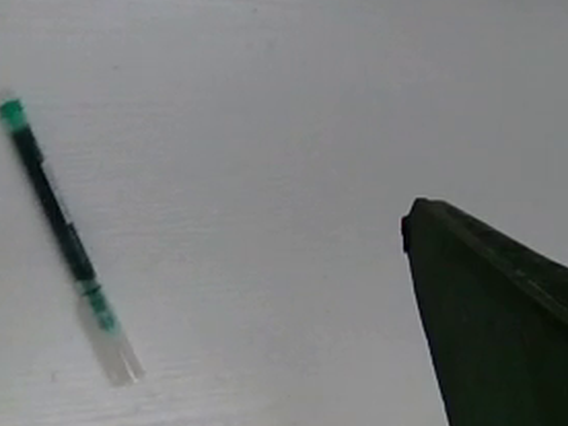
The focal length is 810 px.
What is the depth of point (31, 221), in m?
0.353
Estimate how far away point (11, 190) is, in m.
0.348
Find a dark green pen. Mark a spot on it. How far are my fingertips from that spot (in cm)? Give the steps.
Where the fingertips would meet: pixel (165, 214), depth: about 14.9 cm
Dark green pen: pixel (116, 352), depth: about 37.5 cm
Forward = object depth - fingertip depth = 37.5 - 14.9 = 22.6 cm
Right of the fingertips: about -3.2 cm
Down from the fingertips: about 8.9 cm
Distance = sqrt(forward^2 + right^2 + down^2) = sqrt(22.6^2 + (-3.2)^2 + 8.9^2) = 24.5 cm
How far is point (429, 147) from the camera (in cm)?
43.4
